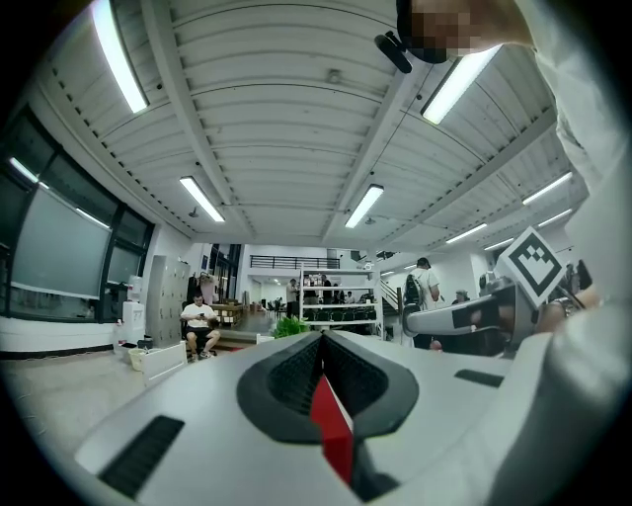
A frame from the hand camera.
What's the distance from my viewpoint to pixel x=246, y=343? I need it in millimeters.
about 2981mm
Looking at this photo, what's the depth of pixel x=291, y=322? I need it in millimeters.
about 807mm
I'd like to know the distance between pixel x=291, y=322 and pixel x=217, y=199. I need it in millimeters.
about 2744mm
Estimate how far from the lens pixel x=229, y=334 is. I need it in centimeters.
about 304.0cm
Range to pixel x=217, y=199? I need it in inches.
about 93.6in
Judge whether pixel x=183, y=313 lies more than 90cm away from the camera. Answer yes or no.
yes
